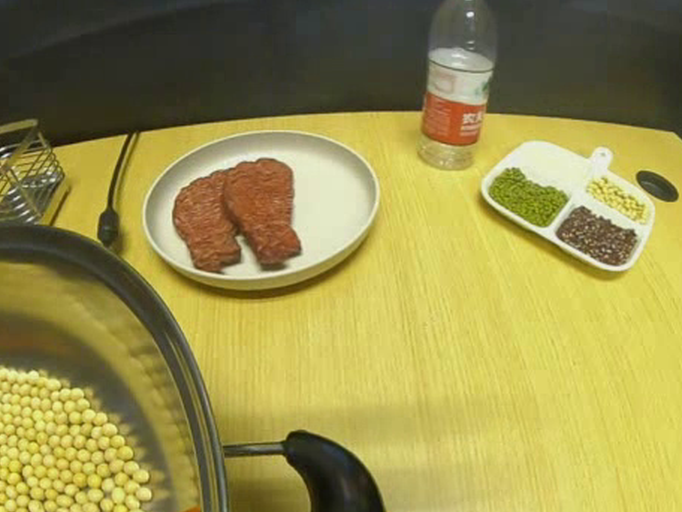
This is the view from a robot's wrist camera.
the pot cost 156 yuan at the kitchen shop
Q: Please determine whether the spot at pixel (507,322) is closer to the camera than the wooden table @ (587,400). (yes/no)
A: no
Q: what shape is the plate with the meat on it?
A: round
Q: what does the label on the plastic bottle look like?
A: it's a red label with white characters printed on it.
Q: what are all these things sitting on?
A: a light wooden table
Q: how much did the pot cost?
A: 156 yuan
